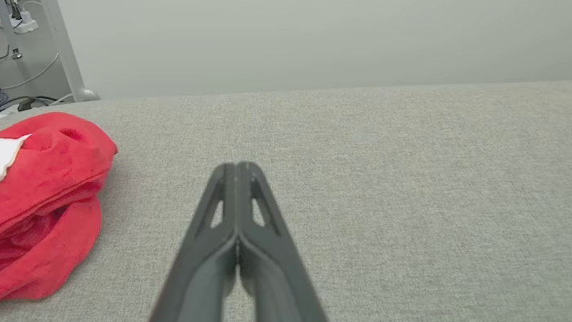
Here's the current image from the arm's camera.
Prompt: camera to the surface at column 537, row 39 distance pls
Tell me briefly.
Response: The surface at column 537, row 39 sits 70.8 centimeters from the camera.

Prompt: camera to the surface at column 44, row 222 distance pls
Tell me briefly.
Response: The surface at column 44, row 222 sits 23.8 centimeters from the camera.

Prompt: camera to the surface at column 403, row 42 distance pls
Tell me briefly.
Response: The surface at column 403, row 42 sits 69.1 centimeters from the camera.

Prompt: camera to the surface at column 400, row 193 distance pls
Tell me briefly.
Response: The surface at column 400, row 193 sits 31.9 centimeters from the camera.

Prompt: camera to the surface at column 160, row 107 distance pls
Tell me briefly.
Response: The surface at column 160, row 107 sits 43.5 centimeters from the camera.

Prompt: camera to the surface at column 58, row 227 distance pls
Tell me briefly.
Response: The surface at column 58, row 227 sits 23.7 centimeters from the camera.

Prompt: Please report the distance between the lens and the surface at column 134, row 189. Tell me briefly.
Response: The distance from the camera to the surface at column 134, row 189 is 31.6 centimeters.

